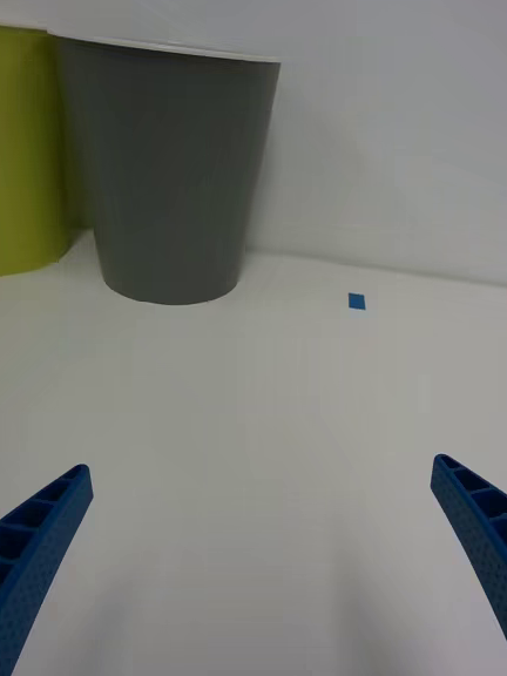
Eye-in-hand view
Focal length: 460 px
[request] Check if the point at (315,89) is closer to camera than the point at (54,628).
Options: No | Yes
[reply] No
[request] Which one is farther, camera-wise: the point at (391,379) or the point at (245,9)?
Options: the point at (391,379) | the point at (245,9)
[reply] the point at (245,9)
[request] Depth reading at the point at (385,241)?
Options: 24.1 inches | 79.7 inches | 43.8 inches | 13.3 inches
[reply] 24.1 inches
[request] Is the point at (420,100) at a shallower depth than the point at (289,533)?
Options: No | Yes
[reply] No
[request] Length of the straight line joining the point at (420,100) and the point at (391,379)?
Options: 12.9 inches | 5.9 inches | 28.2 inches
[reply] 12.9 inches
